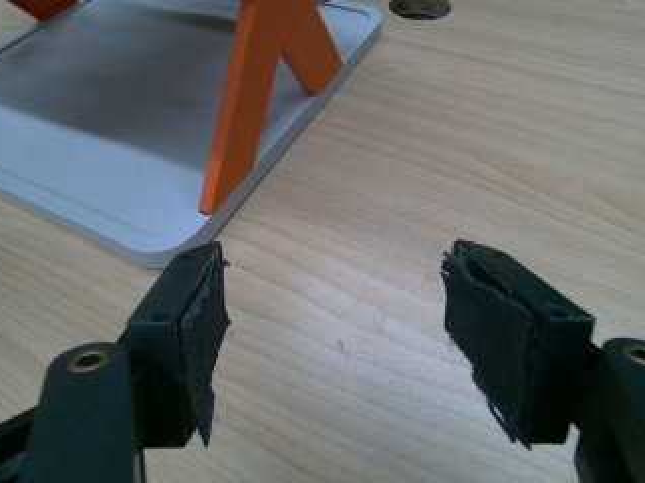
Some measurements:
Who's closer to the camera, point (x=388, y=381) or point (x=5, y=147)?
Answer:
point (x=388, y=381)
What's the z-distance of point (x=369, y=349) from the camera? Give it in inches.
Answer:
6.9 inches
How far off is point (x=569, y=202) from whoever took this picture? Give it in inches.
Answer:
8.9 inches
Is point (x=93, y=49) nearer to the point the photo was taken from than point (x=17, y=296)? Yes or no?
Answer:
no
